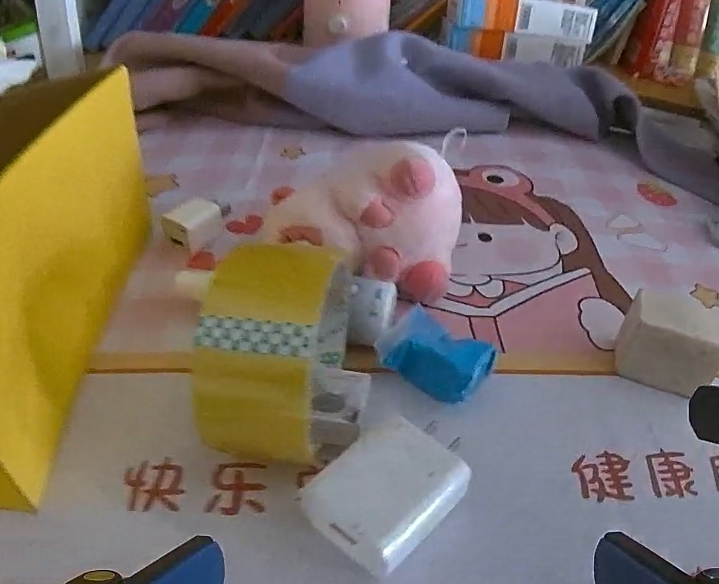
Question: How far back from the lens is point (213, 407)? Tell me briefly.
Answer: 19.4 cm.

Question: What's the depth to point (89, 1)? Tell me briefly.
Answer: 55.1 cm from the camera.

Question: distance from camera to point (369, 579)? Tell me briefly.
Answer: Roughly 19.4 cm.

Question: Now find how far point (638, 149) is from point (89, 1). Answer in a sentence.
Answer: The distance is about 61.0 cm.

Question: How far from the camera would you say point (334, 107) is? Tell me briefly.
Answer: Somewhere near 45.7 cm.

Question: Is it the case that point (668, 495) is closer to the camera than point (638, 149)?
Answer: yes

